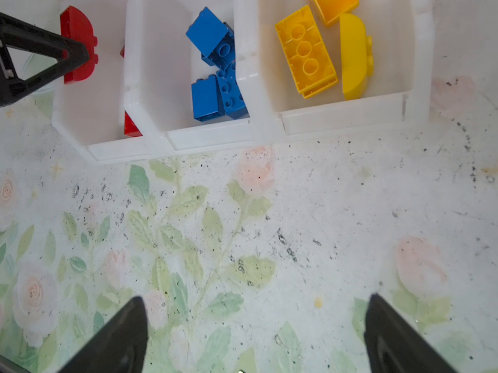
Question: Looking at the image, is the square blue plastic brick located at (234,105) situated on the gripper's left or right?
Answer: left

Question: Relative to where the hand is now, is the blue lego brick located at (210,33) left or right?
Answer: left

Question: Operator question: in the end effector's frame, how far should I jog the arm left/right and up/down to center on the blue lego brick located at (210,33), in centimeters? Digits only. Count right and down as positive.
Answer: (-4.4, -6.6)

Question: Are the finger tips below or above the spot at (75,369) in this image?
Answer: above

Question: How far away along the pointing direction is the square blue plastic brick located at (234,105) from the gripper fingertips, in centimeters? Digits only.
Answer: 20.0

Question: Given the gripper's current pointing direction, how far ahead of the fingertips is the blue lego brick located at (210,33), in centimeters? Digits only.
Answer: 20.7

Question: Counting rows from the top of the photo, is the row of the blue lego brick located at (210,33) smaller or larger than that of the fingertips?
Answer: smaller

